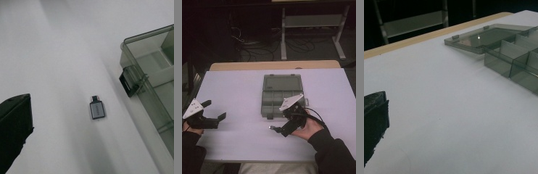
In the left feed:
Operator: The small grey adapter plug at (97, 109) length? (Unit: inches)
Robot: 1.0 inches.
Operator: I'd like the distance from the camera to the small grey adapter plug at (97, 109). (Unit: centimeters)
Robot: 17.4 centimeters.
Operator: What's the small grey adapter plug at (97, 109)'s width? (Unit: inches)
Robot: 0.6 inches.
